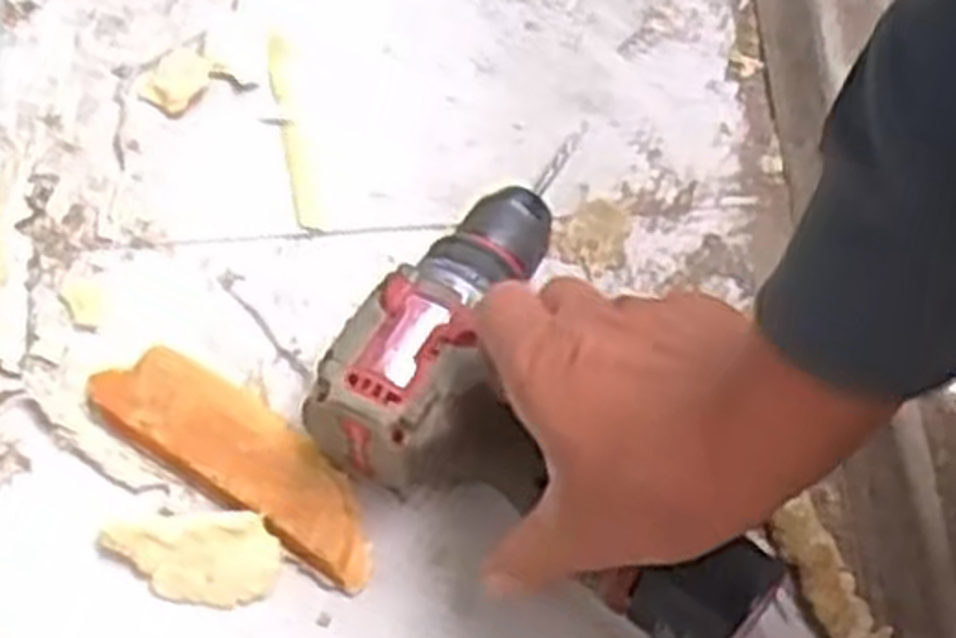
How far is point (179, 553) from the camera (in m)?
0.516
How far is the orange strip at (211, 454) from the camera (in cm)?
54.6
